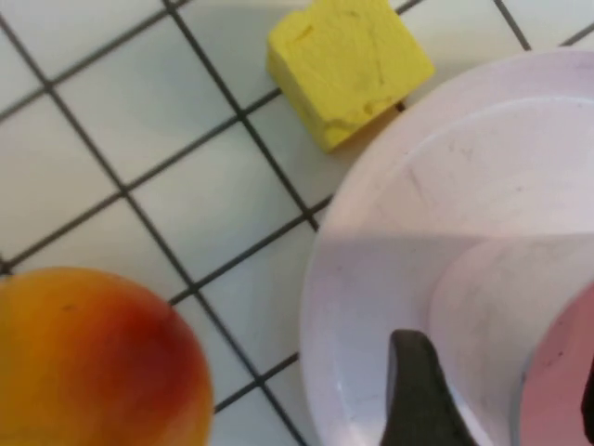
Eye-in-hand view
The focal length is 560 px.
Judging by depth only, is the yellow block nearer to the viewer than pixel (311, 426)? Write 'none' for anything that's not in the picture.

Yes.

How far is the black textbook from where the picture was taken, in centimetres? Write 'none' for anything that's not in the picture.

none

